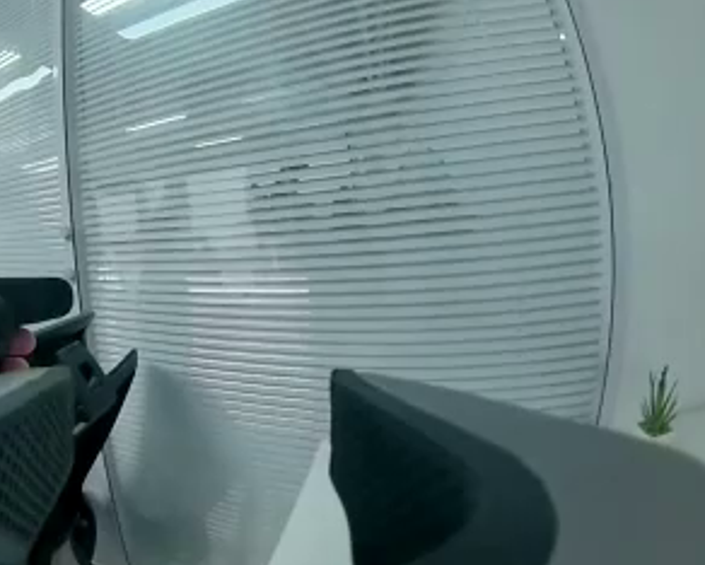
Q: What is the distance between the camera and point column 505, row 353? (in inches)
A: 27
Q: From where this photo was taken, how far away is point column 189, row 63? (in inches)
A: 23
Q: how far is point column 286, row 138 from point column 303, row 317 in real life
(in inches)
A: 13
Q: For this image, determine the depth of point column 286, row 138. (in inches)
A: 24
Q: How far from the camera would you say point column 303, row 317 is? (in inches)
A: 27
